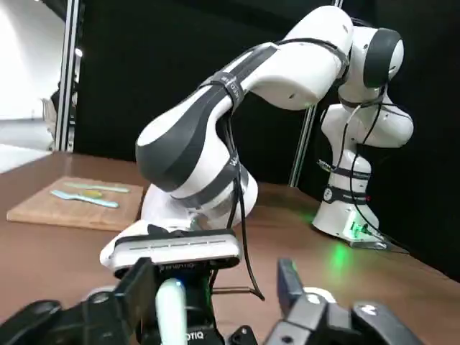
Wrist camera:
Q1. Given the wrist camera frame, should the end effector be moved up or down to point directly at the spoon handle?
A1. Down, in its own frame.

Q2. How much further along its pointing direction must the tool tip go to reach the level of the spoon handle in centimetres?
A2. I'd say 4.8 centimetres.

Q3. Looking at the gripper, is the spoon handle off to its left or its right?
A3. That's left.

